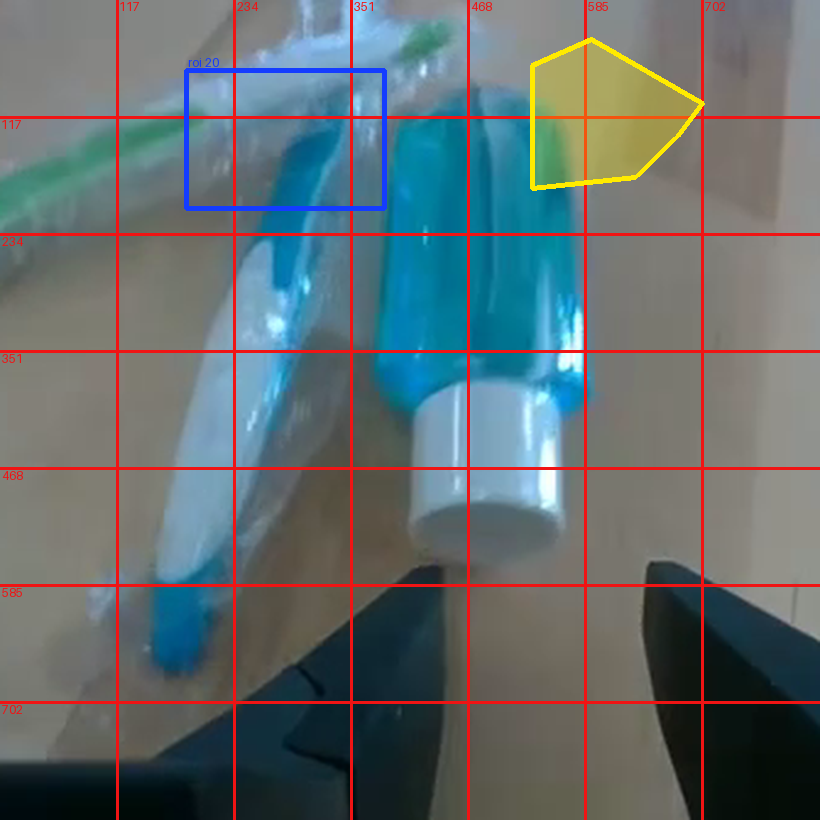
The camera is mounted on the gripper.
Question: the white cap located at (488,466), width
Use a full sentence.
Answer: Side to side, the width of the white cap located at (488,466) is about 0.02 m.

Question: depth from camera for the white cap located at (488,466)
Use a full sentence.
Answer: The camera sees the white cap located at (488,466) at a depth of 0.11 m.

